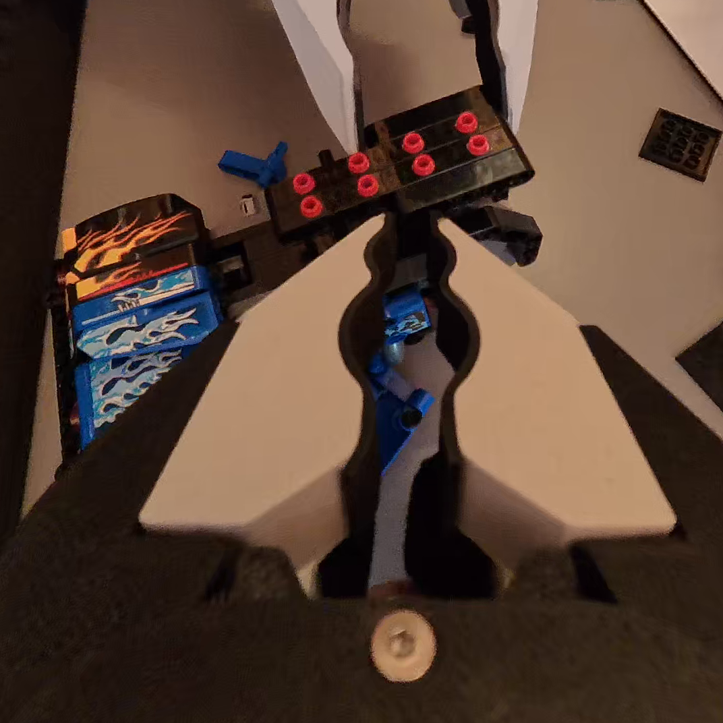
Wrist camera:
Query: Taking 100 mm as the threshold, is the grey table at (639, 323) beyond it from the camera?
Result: yes
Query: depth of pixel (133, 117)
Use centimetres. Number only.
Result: 26.0
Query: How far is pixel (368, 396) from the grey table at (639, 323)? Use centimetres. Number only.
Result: 17.4
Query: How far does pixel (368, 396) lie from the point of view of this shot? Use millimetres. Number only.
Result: 82
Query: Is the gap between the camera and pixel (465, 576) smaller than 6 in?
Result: no
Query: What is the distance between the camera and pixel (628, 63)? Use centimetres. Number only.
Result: 25.2
